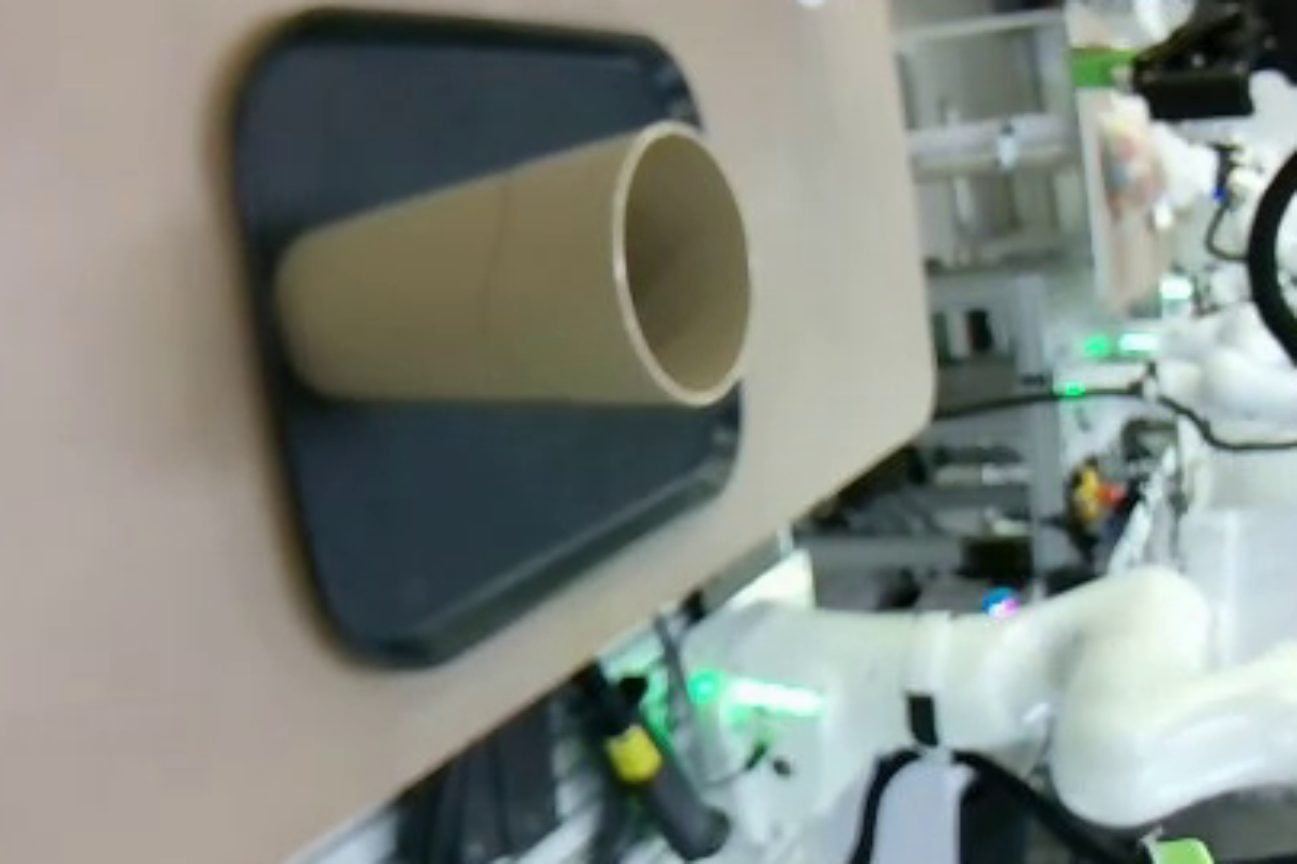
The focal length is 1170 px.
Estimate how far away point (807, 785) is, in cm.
97.2
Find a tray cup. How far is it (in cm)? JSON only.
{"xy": [521, 271], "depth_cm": 33.3}
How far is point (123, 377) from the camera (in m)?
0.346
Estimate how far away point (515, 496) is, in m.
0.527
